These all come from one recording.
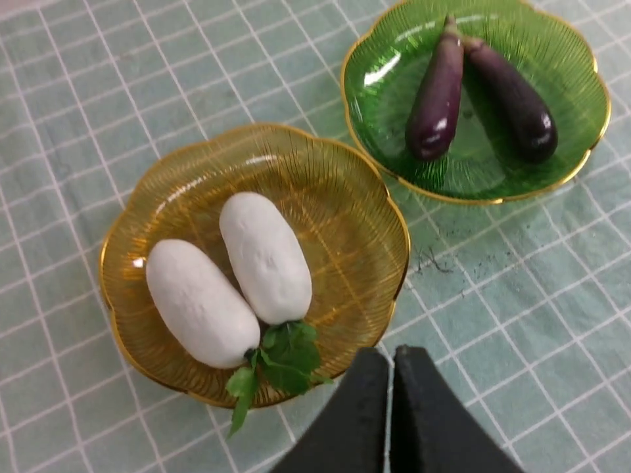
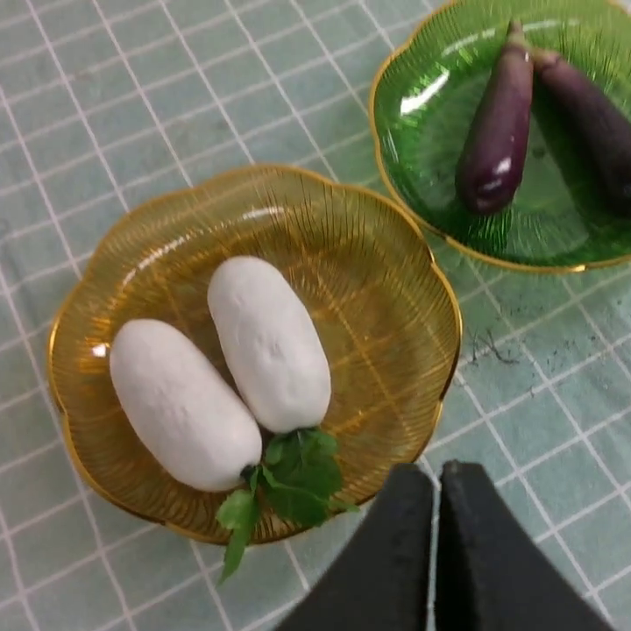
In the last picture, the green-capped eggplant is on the right.
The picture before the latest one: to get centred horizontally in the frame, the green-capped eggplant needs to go left.
